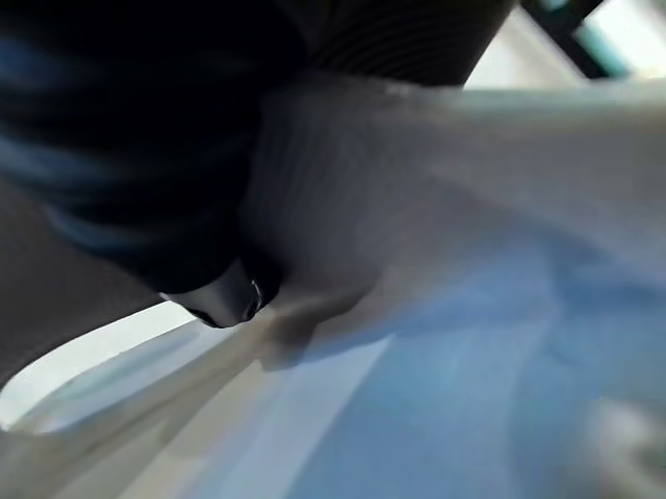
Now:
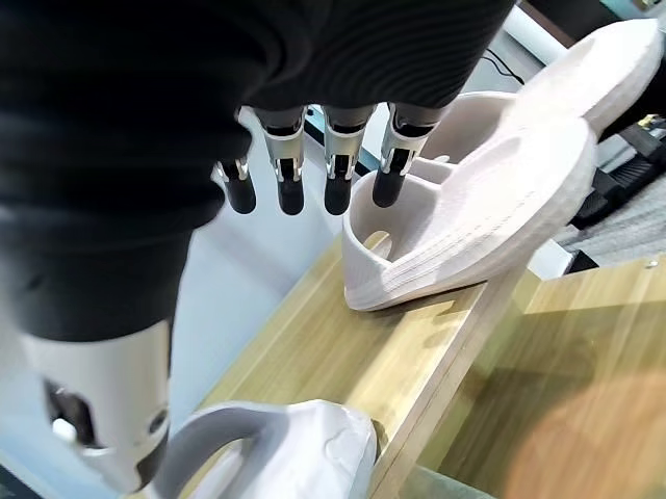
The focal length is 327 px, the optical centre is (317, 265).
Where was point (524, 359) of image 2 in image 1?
out of view
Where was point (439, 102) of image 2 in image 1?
on the gripper
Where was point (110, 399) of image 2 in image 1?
moved
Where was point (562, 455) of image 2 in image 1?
out of view
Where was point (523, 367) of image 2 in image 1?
out of view
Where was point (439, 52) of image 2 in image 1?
on the gripper
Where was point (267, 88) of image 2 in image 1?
on the gripper
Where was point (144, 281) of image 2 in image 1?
on the gripper
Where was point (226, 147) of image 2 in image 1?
on the gripper
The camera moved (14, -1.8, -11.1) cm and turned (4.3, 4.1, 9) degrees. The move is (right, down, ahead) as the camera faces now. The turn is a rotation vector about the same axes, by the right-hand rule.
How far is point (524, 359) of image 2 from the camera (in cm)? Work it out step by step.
Match in image 1: out of view, so can't triangulate
Estimated depth ≈ 40.8 cm
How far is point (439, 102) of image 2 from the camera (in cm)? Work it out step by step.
Match in image 1: it moves with the camera, so can't triangulate
Estimated depth ≈ 8.3 cm
